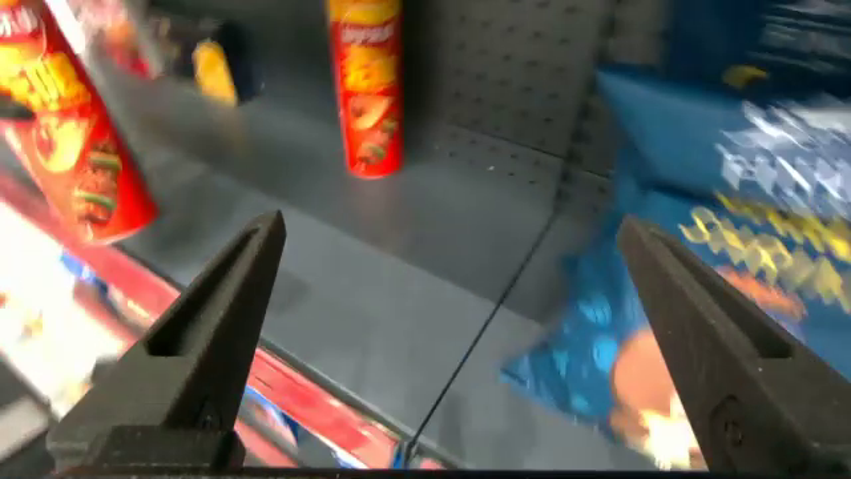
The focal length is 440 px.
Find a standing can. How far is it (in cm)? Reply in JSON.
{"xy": [366, 87], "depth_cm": 42.4}
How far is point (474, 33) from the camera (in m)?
0.399
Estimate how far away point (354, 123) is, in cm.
45.2
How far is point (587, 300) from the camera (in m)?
0.283
